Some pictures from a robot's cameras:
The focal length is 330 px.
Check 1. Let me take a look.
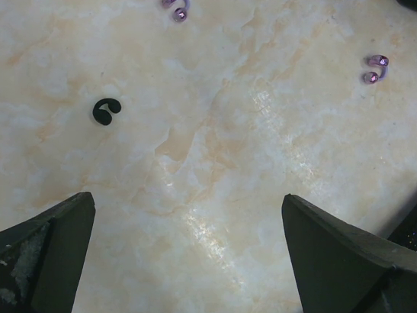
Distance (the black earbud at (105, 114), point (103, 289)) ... 165 mm
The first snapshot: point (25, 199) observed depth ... 292 mm
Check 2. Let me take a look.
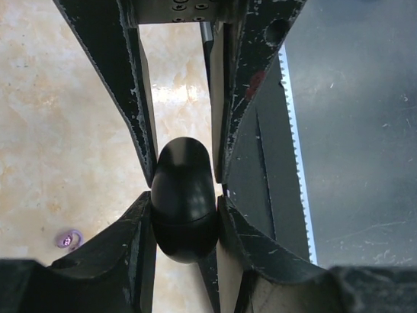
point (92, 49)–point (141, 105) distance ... 27 mm
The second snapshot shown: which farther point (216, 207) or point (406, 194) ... point (406, 194)
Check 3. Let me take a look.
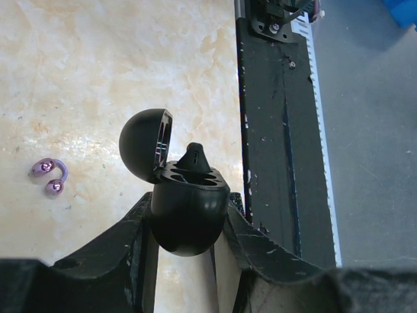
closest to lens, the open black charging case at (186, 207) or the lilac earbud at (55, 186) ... the open black charging case
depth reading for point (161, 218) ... 108 mm
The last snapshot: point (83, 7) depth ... 317 mm
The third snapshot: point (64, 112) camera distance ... 279 mm
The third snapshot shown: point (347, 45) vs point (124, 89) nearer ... point (124, 89)
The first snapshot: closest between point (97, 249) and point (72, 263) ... point (72, 263)
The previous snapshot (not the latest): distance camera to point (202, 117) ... 438 mm
